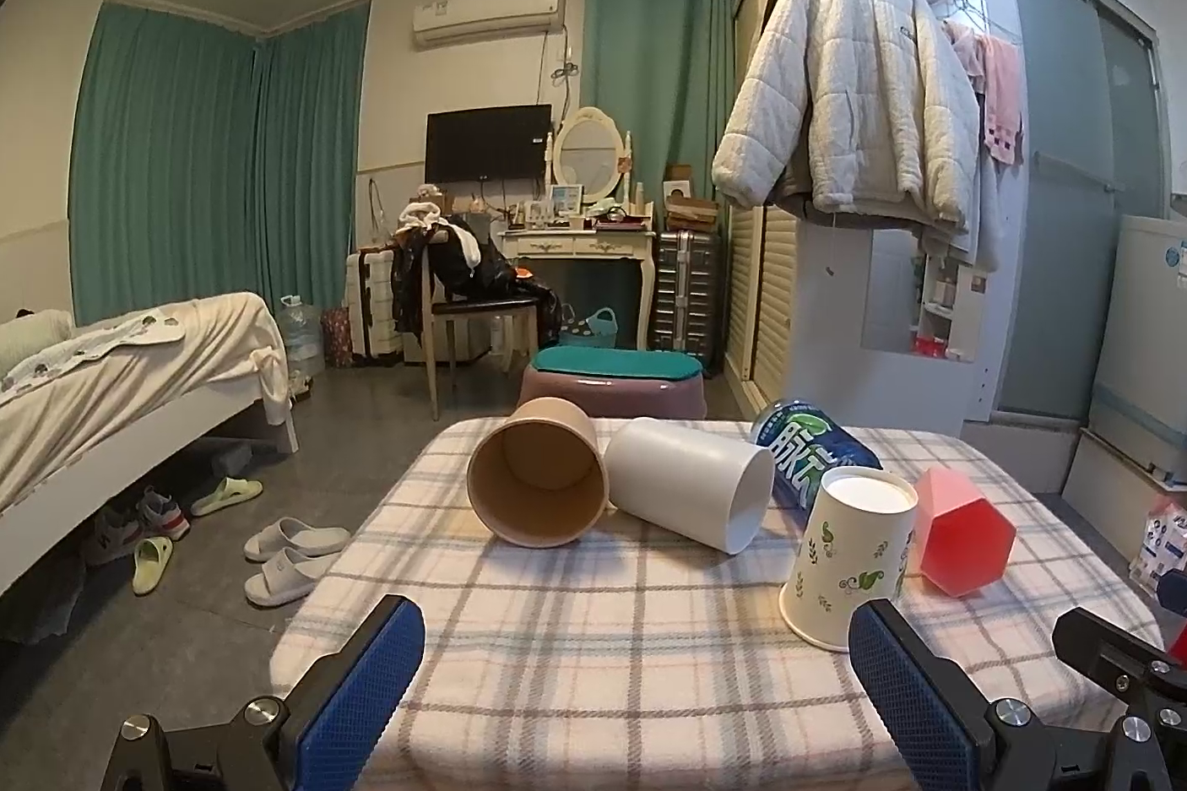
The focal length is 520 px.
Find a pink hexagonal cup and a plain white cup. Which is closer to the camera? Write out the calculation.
Pink hexagonal cup: at (961, 544), depth ~ 27.4 cm
Plain white cup: at (698, 483), depth ~ 31.4 cm
Depths: 27.4 < 31.4
Answer: pink hexagonal cup
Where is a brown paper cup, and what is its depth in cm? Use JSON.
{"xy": [534, 475], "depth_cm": 38.5}
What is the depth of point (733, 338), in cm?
246.1
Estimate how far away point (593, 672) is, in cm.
23.7
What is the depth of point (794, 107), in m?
0.923
